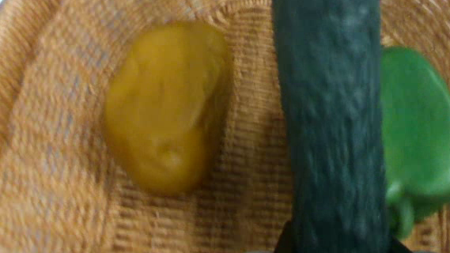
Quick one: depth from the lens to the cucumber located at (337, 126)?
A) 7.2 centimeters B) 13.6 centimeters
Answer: B
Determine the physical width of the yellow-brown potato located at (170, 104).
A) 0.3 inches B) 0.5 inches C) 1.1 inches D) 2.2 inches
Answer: D
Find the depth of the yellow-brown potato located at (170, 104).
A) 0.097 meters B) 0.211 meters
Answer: B
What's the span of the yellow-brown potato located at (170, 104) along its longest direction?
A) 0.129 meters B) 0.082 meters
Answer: B
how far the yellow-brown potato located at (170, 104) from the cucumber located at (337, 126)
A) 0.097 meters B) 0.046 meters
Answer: A
